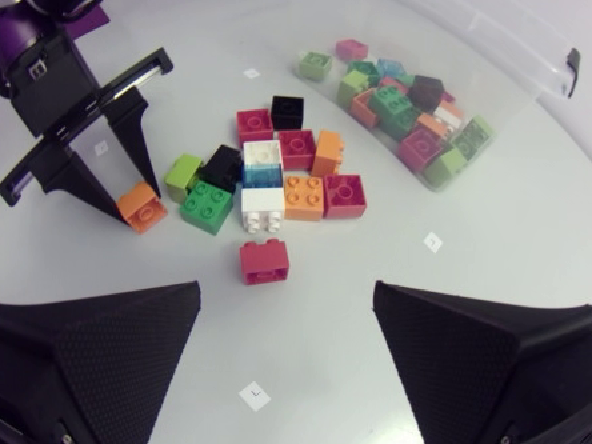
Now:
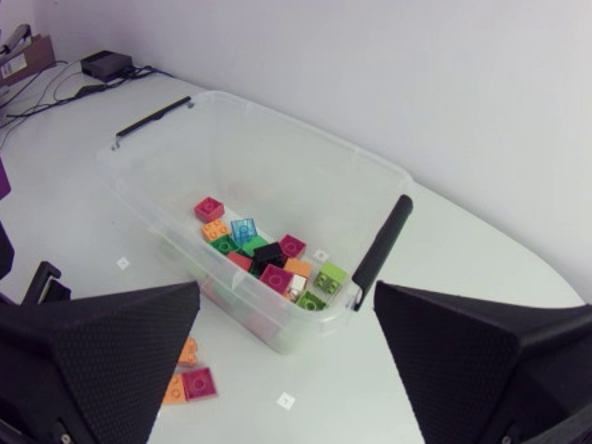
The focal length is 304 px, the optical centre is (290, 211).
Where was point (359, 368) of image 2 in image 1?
[499, 230]
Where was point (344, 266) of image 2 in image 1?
[491, 124]
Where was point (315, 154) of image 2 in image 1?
[486, 6]
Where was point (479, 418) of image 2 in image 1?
on the gripper
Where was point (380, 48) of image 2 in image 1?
out of view
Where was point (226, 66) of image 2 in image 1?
out of view
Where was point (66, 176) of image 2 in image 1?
[181, 9]
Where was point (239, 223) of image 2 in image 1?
[387, 62]
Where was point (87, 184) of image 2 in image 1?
[208, 15]
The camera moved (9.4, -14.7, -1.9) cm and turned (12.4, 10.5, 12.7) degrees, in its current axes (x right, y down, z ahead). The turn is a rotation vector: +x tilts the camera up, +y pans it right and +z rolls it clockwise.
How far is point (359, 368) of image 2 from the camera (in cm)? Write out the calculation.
Match in image 1: (499, 230)
Lens distortion: too large to triangulate
Estimated depth ≈ 31.4 cm
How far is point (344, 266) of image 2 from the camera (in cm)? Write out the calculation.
Match in image 1: (491, 124)
Lens distortion: too large to triangulate
Estimated depth ≈ 38.6 cm
